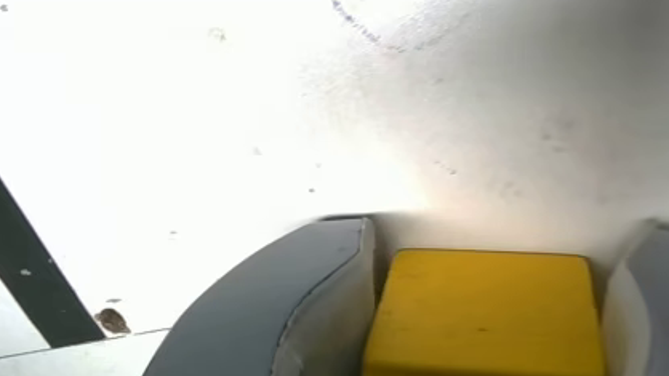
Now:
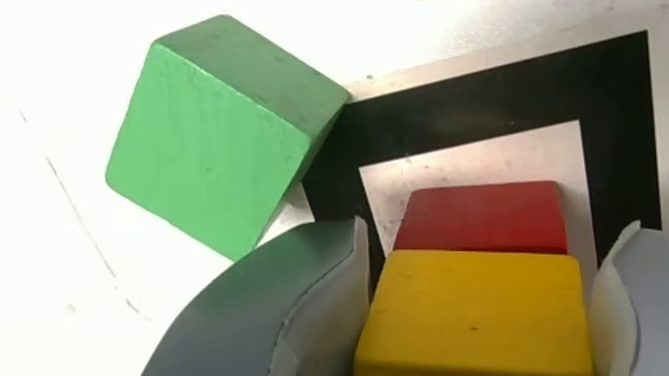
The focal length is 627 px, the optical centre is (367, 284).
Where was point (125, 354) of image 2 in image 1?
[312, 128]
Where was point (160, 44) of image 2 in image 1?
out of view
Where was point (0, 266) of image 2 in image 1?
out of view
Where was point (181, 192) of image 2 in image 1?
out of view
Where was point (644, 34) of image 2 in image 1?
out of view
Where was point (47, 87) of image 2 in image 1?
out of view
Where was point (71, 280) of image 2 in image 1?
out of view
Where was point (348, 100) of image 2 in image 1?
out of view
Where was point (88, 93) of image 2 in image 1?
out of view
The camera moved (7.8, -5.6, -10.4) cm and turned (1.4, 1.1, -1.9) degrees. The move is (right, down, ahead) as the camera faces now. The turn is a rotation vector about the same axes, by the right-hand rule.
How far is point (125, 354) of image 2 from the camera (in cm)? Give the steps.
In image 1: (312, 128)
Lens distortion: small
Without the rotation = (312, 128) rotated by (-1.4, -1.1, 1.9) degrees = (305, 142)
Parallax in y = 142 − 354 = -212 px
Pixels from centre = 142 − 284 = -142 px
Depth = (focal length × move down − pixels from centre × move ahead) / parallax = (627 × (-5.6) − (-142) × (-10.4)) / (-212) = (-3511.2 − 1476.8) / (-212) = -4988 / (-212) = 23.5 cm
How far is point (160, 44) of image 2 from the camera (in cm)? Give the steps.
In image 1: out of view, so can't triangulate
Depth by eye ≈ 13.2 cm
